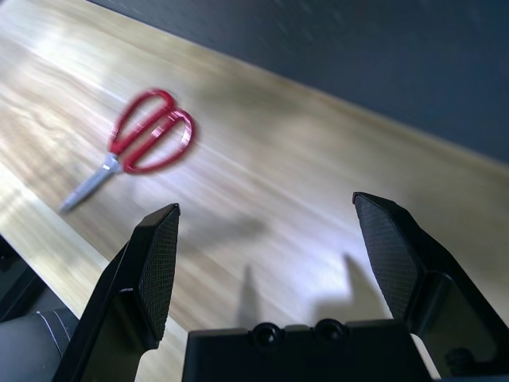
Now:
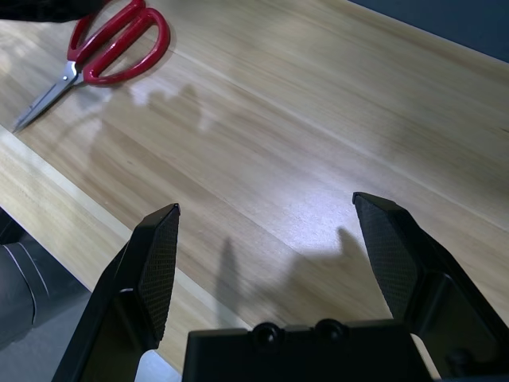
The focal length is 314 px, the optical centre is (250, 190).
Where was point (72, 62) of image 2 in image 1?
[112, 153]
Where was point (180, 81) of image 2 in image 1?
[207, 173]
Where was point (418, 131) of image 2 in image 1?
[419, 223]
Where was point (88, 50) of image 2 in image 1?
[125, 143]
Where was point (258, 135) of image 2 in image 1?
[275, 224]
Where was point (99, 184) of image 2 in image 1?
hidden
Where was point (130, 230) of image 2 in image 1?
hidden
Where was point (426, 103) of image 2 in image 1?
[424, 197]
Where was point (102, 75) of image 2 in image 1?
[138, 165]
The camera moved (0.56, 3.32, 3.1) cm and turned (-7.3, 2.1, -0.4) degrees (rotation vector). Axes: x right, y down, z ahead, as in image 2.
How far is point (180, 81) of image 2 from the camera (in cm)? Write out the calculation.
Same point in image 1: (207, 173)
Lens distortion: small
Without the rotation = (207, 173) rotated by (7.3, -2.1, 0.4) degrees = (195, 132)
Disparity in y = 132 - 81 = 51 px
Pixels from centre = 132 - 190 = -58 px
Depth = (focal length * move down - pixels from centre * move ahead) / disparity = (314 * 3.32 - (-58) * 3.1) / 51 = (1042.48 - (-179.8)) / 51 = 1222.28 / 51 = 24.0 cm
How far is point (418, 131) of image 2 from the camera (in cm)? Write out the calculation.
Same point in image 1: (419, 223)
Lens distortion: small
Without the rotation = (419, 223) rotated by (7.3, -2.1, 0.4) degrees = (403, 184)
Disparity in y = 184 - 131 = 53 px
Pixels from centre = 184 - 190 = -6 px
Depth = (focal length * move down - pixels from centre * move ahead) / disparity = (314 * 3.32 - (-6) * 3.1) / 53 = (1042.48 - (-18.6)) / 53 = 1061.08 / 53 = 20.0 cm
